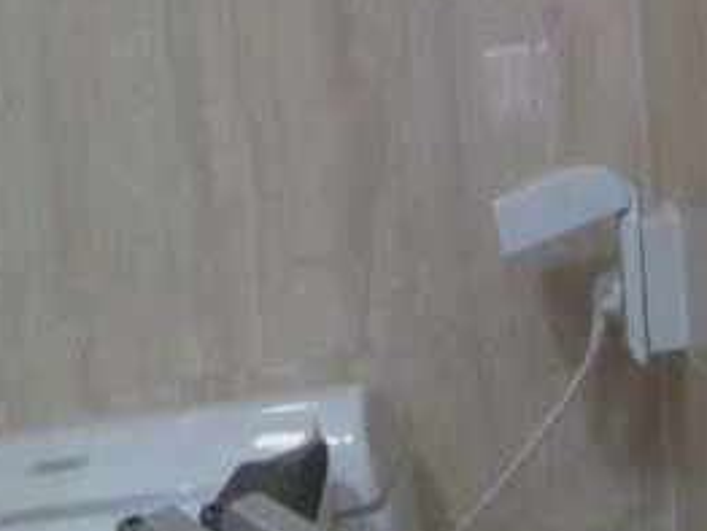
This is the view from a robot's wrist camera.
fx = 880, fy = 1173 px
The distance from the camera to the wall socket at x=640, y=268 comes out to 72 cm.
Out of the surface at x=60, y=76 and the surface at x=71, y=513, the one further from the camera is the surface at x=60, y=76.
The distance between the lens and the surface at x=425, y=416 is 90 cm.
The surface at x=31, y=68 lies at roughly 96 cm from the camera.
